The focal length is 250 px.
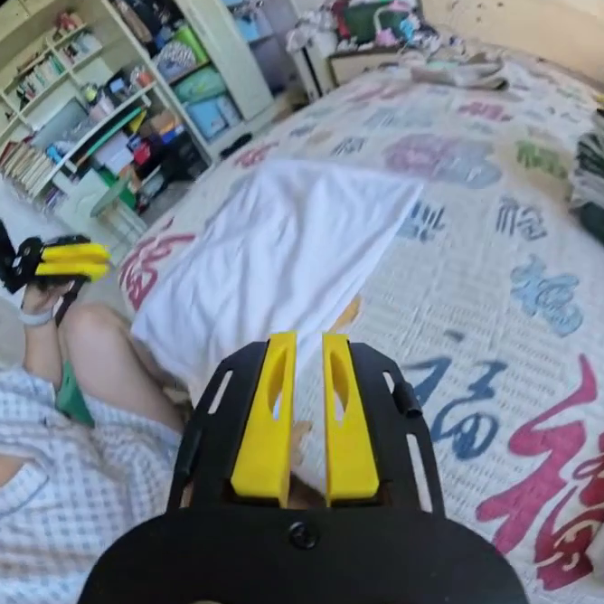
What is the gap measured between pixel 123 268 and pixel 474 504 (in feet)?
2.13

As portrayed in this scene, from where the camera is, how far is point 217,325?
0.955 ft

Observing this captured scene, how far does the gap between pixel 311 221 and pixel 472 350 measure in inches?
9.25

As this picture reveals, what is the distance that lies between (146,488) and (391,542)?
18.12 inches

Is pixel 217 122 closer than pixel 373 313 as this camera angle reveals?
No

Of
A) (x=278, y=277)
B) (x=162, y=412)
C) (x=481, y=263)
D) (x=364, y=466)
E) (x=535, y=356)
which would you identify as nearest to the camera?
(x=364, y=466)

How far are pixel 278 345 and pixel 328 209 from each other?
26.4 cm

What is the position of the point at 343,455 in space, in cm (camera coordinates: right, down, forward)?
(1.1, 4.1, 6.1)

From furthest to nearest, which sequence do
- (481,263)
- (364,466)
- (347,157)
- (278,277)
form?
(347,157), (278,277), (481,263), (364,466)

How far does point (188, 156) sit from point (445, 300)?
2.15 metres

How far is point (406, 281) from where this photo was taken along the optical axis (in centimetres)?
24.3

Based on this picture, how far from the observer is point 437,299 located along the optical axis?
0.728 ft

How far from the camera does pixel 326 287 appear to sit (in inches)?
10.57

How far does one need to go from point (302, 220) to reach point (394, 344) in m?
0.20

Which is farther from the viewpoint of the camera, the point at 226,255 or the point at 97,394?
the point at 97,394

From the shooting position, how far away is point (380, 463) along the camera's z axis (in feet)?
0.19

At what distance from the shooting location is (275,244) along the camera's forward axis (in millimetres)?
322

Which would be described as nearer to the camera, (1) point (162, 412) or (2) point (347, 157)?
(2) point (347, 157)

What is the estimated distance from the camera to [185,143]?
1.68 m

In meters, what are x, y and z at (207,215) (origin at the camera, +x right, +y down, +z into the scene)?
(-0.175, -0.164, 0.449)

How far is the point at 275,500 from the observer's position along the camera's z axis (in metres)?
0.05

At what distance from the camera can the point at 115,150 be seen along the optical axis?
1534 millimetres

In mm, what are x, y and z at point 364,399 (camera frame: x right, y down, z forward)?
(21, 32, 78)
